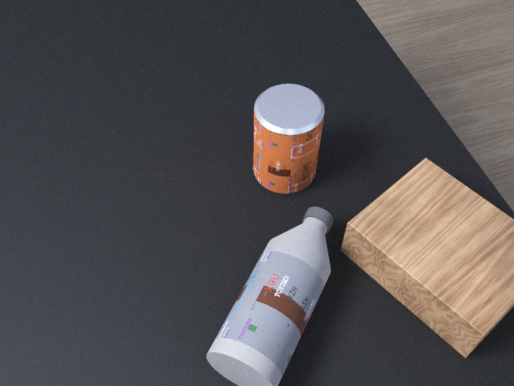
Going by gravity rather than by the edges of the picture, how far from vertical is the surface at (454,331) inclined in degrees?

0

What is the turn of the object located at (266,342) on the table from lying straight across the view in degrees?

64

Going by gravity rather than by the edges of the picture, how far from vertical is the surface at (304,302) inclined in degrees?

37

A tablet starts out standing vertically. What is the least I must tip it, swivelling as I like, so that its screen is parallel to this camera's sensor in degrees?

54

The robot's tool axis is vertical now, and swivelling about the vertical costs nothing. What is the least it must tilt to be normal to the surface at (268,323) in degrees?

13

